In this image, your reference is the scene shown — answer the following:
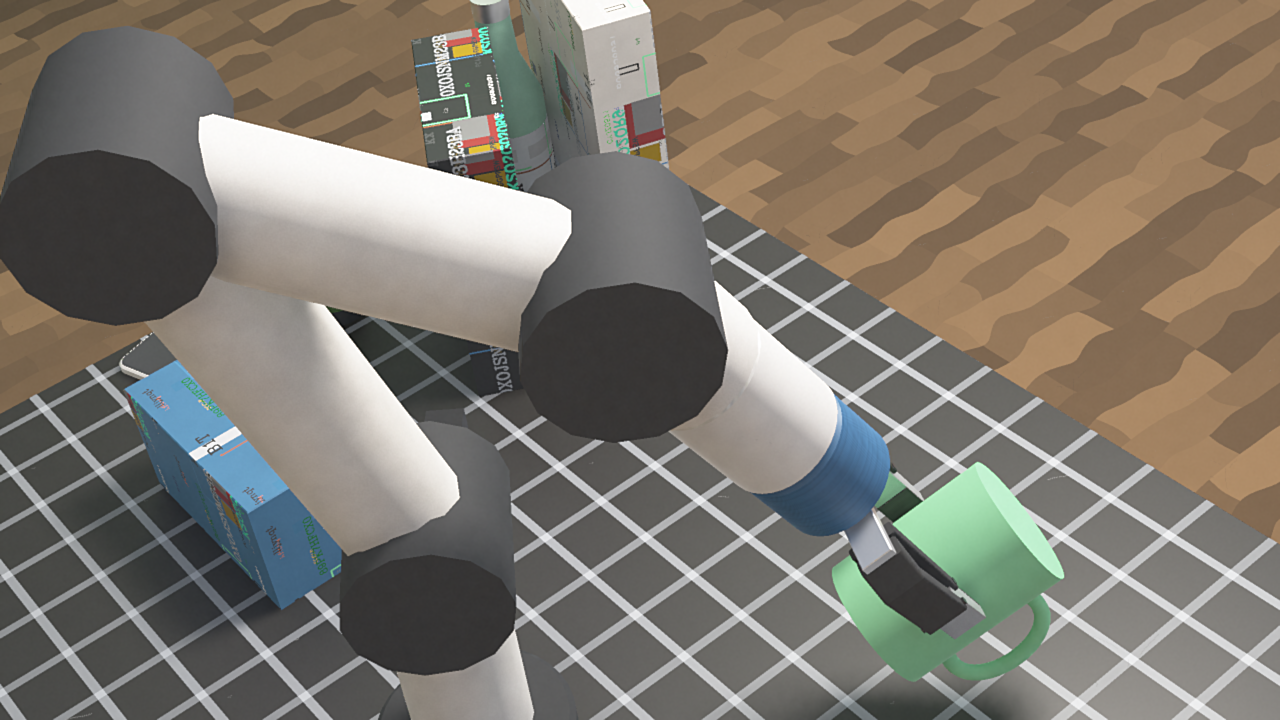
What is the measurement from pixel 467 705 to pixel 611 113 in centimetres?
47.7

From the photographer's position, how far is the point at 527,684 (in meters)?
1.130

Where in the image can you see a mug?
[981,567]

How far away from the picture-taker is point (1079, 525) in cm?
126.3

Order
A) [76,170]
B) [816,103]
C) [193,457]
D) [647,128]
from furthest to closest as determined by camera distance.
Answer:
[816,103], [647,128], [193,457], [76,170]

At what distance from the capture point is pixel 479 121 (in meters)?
1.319

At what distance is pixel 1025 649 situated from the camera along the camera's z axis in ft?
3.651

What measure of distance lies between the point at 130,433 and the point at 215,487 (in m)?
0.221

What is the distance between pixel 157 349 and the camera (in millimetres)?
1508

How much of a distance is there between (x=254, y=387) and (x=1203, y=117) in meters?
2.395

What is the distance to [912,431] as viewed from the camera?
1351mm

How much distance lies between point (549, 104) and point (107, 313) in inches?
27.50

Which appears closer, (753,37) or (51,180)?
(51,180)

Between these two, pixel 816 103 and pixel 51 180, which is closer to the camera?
pixel 51 180

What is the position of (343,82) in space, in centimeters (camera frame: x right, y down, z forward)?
(-54.5, -51.0, 336.3)

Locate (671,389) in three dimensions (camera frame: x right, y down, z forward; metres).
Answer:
(0.015, 0.014, 0.867)

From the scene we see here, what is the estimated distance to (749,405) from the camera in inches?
36.16

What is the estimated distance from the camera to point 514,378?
4.676ft
